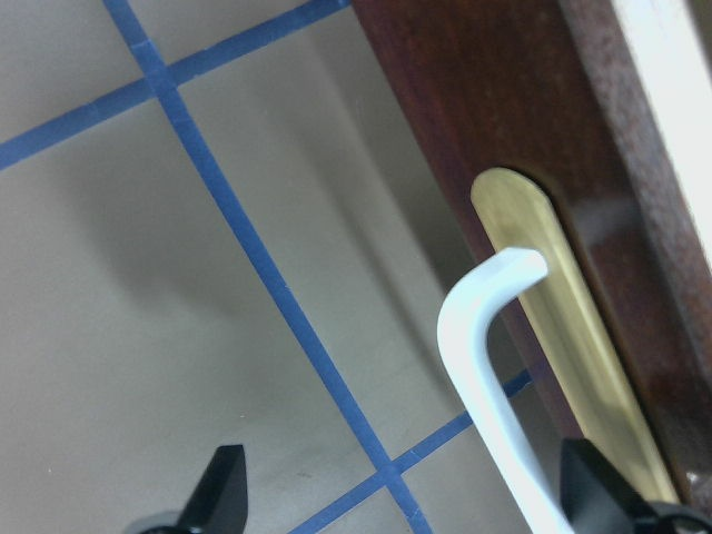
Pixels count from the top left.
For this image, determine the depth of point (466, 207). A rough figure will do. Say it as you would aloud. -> sixteen centimetres
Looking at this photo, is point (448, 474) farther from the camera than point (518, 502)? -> yes
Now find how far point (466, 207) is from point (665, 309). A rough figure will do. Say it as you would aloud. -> seven centimetres
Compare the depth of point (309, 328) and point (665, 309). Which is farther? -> point (309, 328)
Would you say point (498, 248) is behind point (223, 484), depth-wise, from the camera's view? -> yes
